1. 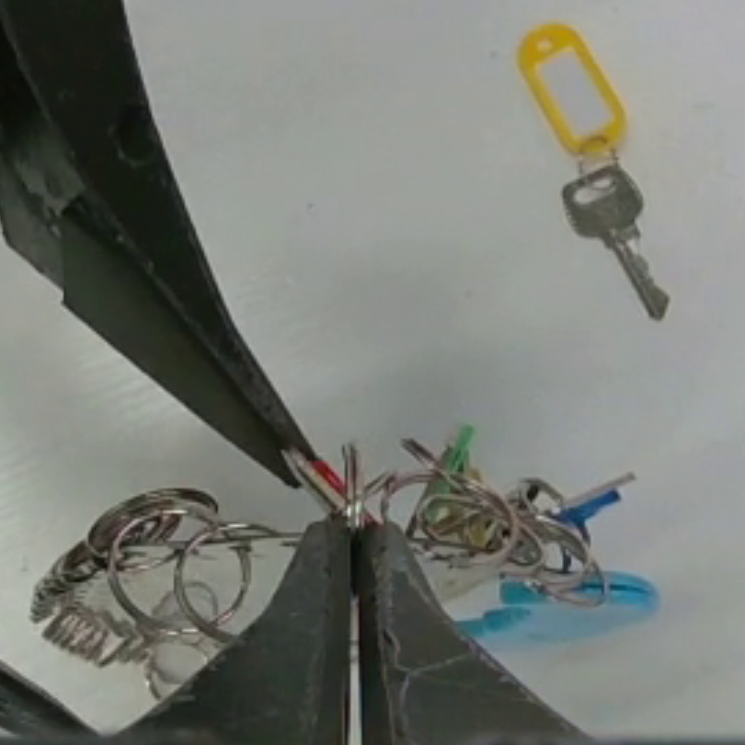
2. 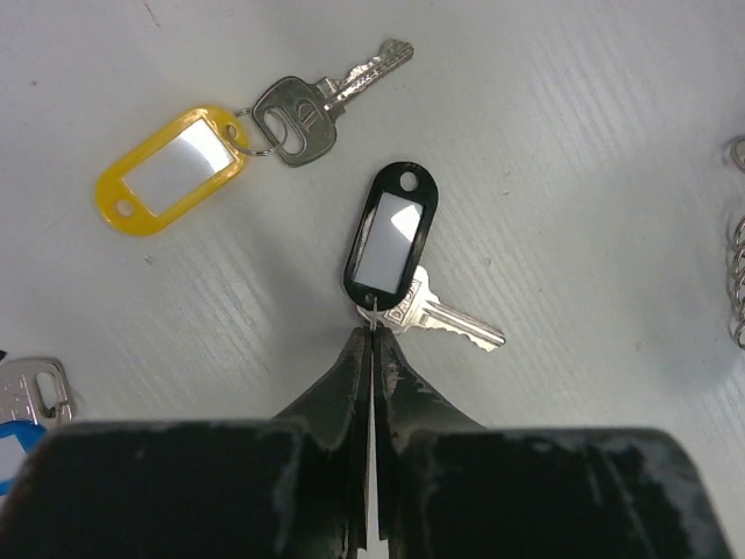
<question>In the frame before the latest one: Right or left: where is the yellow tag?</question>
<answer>right</answer>
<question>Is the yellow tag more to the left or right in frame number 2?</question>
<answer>left</answer>
